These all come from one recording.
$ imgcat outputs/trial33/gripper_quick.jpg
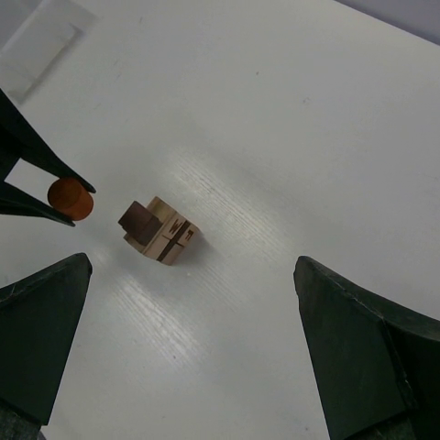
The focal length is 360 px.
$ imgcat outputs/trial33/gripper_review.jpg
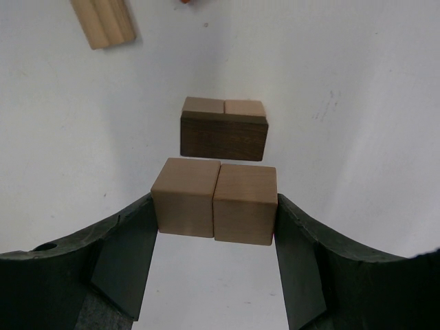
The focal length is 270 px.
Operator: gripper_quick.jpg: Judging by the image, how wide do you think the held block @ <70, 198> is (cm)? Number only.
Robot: 3.9
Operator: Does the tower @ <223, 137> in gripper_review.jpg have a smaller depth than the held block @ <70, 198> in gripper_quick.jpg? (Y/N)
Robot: Y.
